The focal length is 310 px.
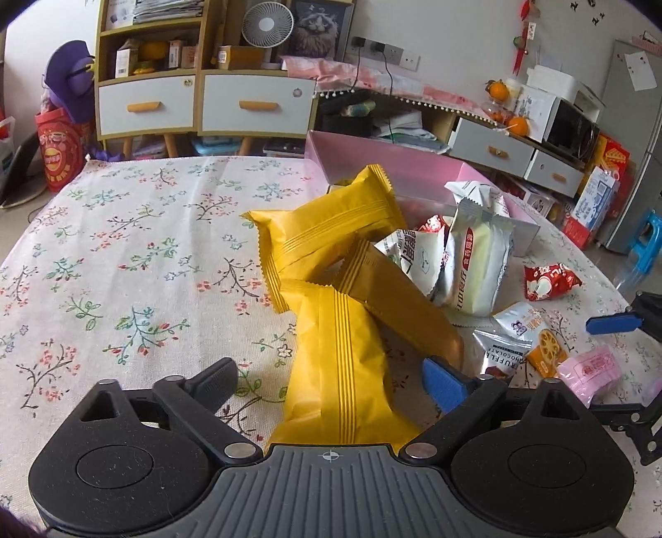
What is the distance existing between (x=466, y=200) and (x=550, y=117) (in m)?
1.408

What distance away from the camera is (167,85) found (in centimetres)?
72.8

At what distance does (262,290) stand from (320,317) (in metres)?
0.084

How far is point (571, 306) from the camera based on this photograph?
0.261 m

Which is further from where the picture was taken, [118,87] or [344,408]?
[118,87]

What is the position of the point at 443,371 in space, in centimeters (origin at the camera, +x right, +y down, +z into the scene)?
(4.4, 3.4, 11.3)

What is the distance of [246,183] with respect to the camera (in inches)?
12.95

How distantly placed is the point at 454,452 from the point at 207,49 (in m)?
1.129

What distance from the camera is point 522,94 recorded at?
1100 mm

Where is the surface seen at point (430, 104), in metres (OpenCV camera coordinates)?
(0.362, -0.664, 0.951)

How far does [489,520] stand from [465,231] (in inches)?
7.27

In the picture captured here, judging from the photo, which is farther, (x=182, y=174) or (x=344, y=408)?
(x=182, y=174)

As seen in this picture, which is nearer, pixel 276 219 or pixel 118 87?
pixel 276 219

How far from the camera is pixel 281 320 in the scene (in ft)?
0.625

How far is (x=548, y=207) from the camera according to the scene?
133.1 centimetres

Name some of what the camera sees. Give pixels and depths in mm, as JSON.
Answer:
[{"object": "floral-clothed table", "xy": [124, 269], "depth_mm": 197}, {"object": "pink box", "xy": [414, 174], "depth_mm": 433}, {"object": "yellow snack packet", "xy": [344, 364], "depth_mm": 121}]

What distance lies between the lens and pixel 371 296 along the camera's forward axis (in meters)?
0.143

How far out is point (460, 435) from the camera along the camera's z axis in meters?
0.064
